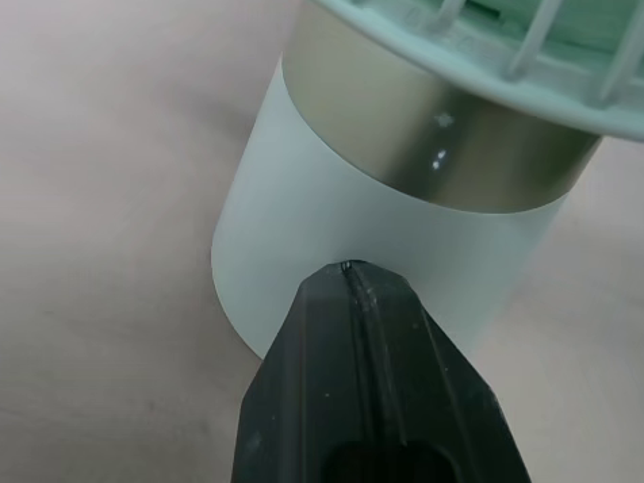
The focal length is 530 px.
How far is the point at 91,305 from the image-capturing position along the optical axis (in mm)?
123

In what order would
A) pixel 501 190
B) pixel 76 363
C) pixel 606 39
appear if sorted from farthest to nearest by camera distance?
1. pixel 76 363
2. pixel 501 190
3. pixel 606 39

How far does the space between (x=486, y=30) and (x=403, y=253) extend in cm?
4.5

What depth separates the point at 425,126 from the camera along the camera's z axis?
0.272 feet

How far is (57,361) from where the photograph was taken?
113 millimetres

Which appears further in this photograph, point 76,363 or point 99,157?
point 99,157

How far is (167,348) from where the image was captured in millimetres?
121

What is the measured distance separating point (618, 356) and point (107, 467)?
0.480 ft

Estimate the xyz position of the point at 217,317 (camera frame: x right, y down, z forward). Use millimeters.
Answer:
(-26, 19, 130)

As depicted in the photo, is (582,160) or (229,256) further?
(229,256)

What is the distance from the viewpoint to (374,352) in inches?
2.59

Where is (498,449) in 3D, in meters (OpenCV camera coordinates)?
(0.020, 0.023, 0.059)

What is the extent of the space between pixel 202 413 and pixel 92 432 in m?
0.02

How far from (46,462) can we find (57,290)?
0.130ft

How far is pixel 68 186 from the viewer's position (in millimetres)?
143

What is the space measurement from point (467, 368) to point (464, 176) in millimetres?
34

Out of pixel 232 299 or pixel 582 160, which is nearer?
pixel 582 160

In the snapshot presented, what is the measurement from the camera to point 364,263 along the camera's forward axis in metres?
0.10

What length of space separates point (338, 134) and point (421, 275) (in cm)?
3.1

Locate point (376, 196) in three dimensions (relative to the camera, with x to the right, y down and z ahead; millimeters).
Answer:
(9, -8, 92)

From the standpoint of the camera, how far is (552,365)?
0.492ft

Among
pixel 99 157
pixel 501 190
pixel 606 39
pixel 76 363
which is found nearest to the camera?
pixel 606 39

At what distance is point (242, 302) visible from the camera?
12.3 cm
